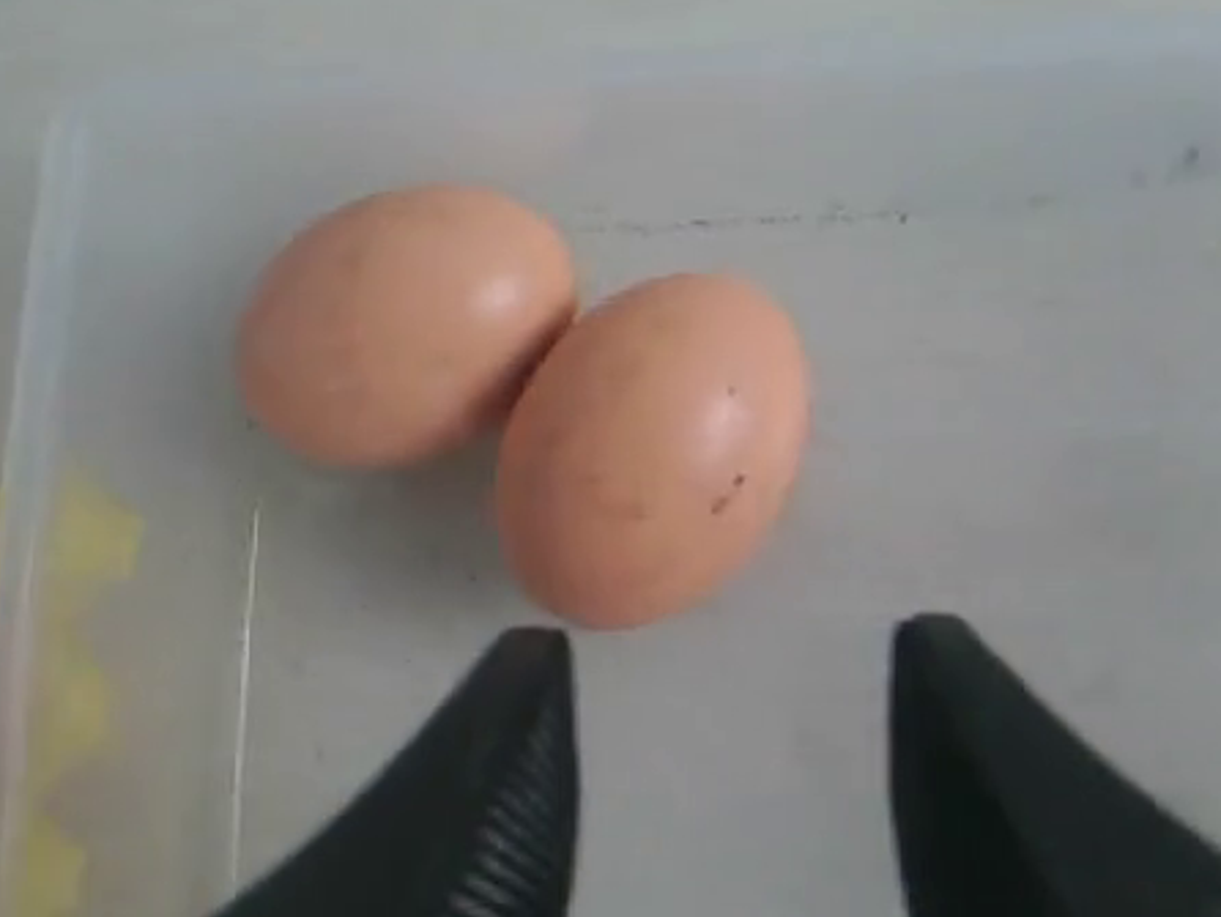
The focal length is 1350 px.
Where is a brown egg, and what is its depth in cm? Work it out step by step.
Position in the image: (658, 428)
Edges: (529, 387), (779, 512)
Apparent size = sqrt((779 - 529)^2 + (512 - 387)^2) = 280 px
Physical size ≈ 4.3 cm
Depth = focal length * physical size / apparent size = 1350 * 4.3 / 280 = 20.7 cm
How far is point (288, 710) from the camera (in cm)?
24.0
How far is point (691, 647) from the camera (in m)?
0.233
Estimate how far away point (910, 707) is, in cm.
11.1
